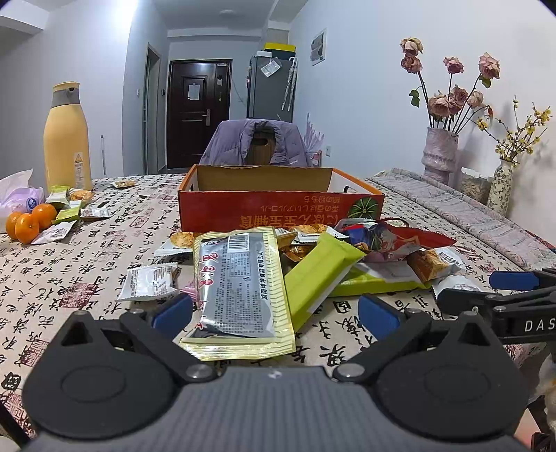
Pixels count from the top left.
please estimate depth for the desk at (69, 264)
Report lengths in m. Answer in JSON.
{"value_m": 0.264}
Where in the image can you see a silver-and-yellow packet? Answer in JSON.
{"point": [240, 289]}
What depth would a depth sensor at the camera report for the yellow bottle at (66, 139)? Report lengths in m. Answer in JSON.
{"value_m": 0.451}
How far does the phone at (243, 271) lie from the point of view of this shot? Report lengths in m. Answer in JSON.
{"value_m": null}
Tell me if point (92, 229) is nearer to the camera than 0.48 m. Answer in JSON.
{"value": true}
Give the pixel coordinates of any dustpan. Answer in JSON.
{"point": null}
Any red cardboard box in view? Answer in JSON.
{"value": true}
